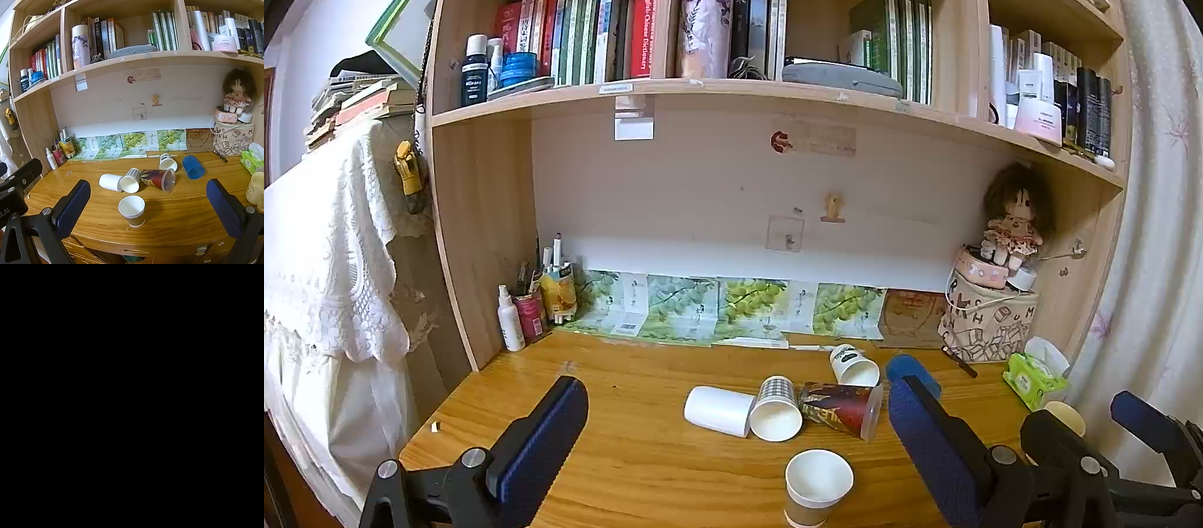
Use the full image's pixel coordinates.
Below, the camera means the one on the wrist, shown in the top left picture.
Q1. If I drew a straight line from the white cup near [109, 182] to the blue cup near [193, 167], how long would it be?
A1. 31.9 centimetres

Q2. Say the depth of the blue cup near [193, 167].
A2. 50.4 centimetres

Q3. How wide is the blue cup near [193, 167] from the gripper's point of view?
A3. 6.9 centimetres

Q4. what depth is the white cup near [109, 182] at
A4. 49.4 centimetres

